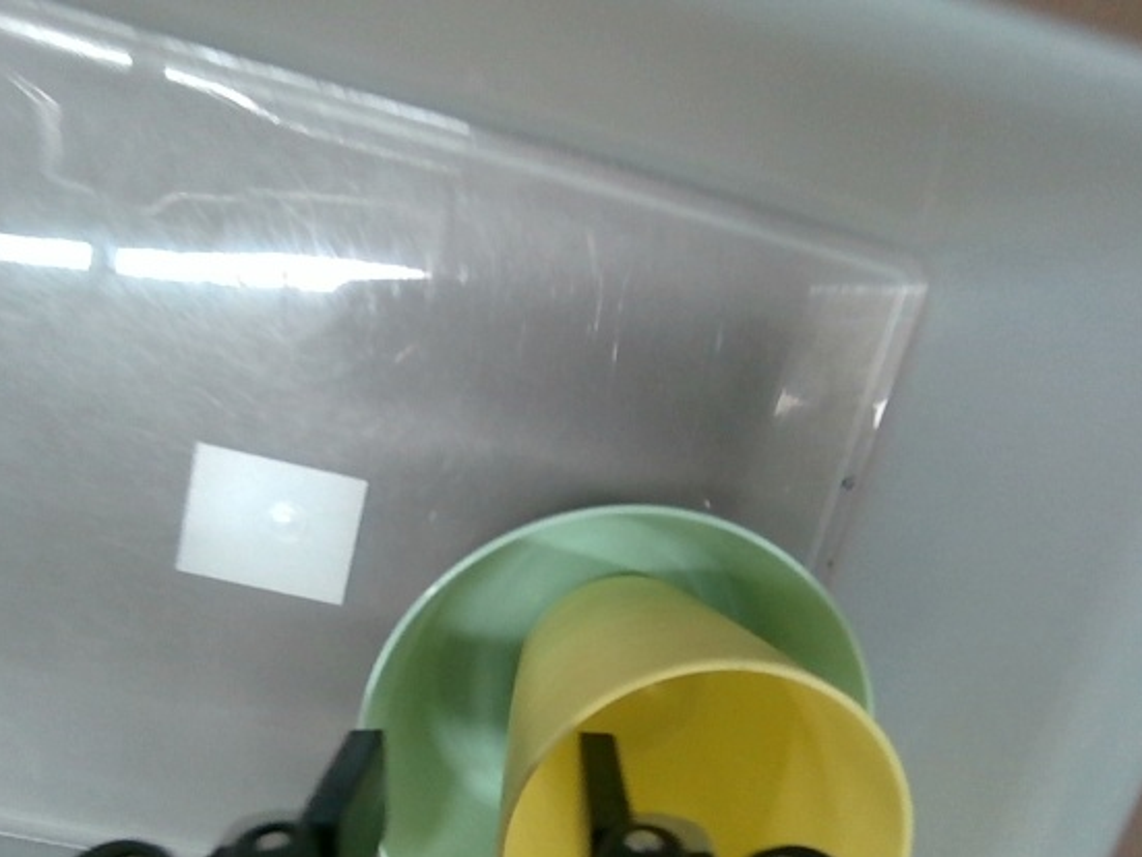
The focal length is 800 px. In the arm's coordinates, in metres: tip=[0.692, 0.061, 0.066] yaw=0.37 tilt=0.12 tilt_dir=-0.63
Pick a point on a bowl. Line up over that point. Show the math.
Bowl: pixel (449, 673)
Going straight down, the gripper lands at: (477, 809)
Error right in the image ≈ -0.006 m
Error up in the image ≈ 0.009 m
Image right, in the arm's axes = (cos(yaw), sin(yaw)) = (cos(0.37), sin(0.37)) = (0.932, 0.362)
Image up, in the arm's axes = (-sin(yaw), cos(yaw)) = (-0.362, 0.932)
Move = error right * image right + error up * image up = -0.006 * (0.932, 0.362) + 0.009 * (-0.362, 0.932) = (-0.009, 0.006) m
New position = tip + move = (0.692, 0.061) + (-0.009, 0.006) = (0.683, 0.067) m
Distance to move = sqrt((-0.009)^2 + 0.006^2) = 0.011 m
Lined up before moving (within 0.02 m)? 0.011 < 0.02, so yes
